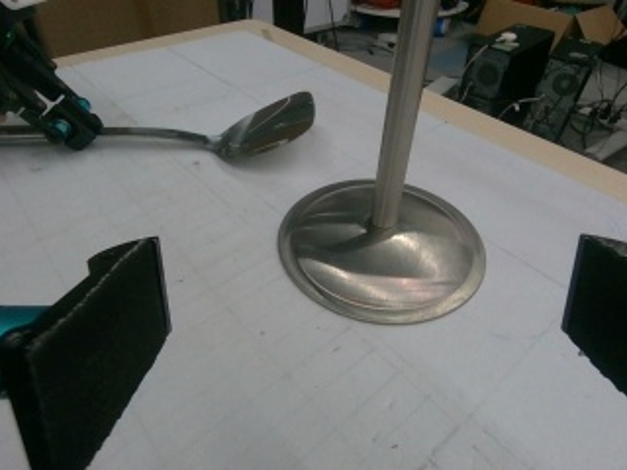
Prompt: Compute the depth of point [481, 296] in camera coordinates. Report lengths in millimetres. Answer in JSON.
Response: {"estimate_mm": 271}

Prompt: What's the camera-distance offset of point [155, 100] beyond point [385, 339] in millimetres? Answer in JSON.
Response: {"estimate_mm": 231}

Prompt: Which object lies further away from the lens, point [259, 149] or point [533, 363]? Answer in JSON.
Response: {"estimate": "point [259, 149]"}

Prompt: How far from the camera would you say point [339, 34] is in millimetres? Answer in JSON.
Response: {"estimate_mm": 2672}

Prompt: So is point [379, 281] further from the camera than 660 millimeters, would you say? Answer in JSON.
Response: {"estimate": false}

